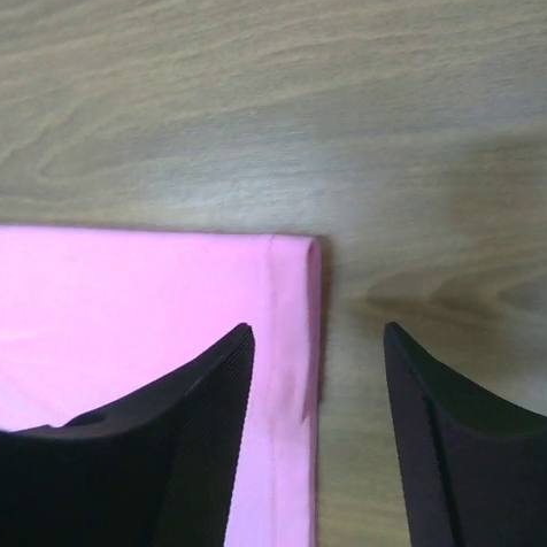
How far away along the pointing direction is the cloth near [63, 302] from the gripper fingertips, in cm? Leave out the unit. 5.6
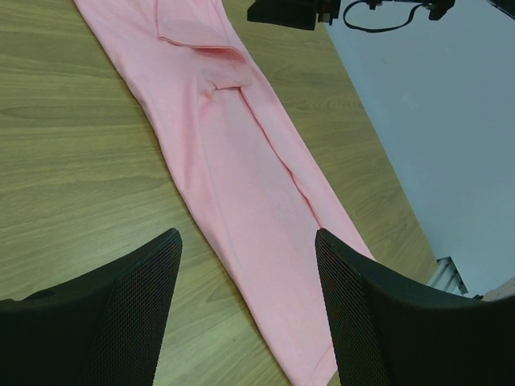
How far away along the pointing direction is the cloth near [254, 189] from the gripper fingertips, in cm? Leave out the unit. 18.4
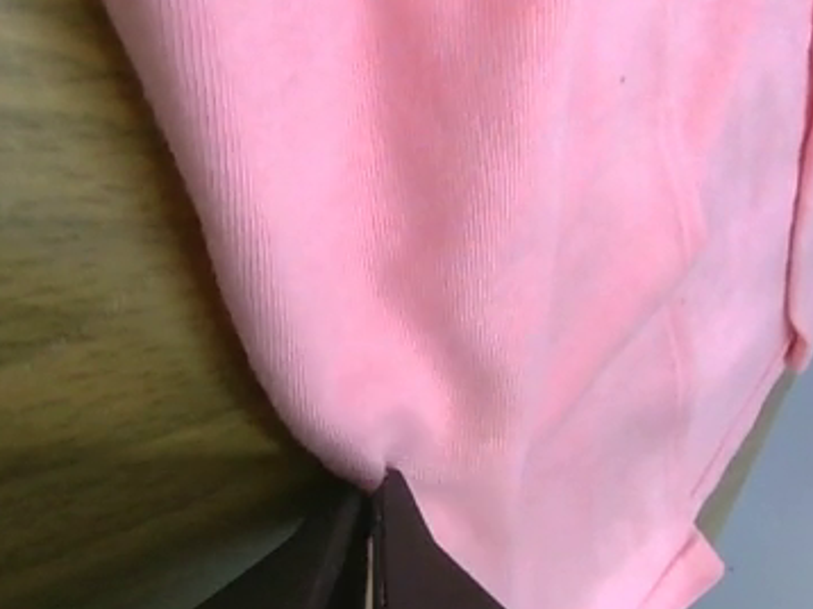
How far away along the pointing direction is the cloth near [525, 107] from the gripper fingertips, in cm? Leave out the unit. 2.6
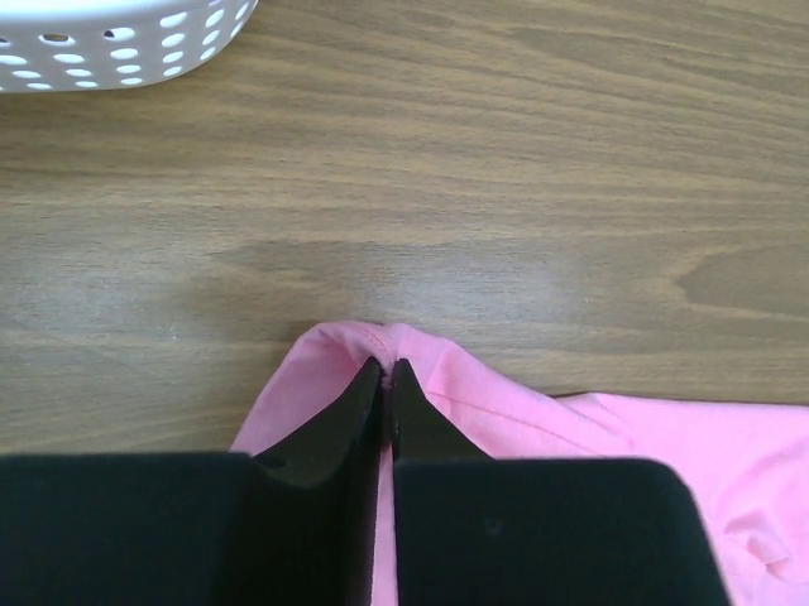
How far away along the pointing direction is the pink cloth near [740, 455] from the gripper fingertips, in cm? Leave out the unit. 0.6
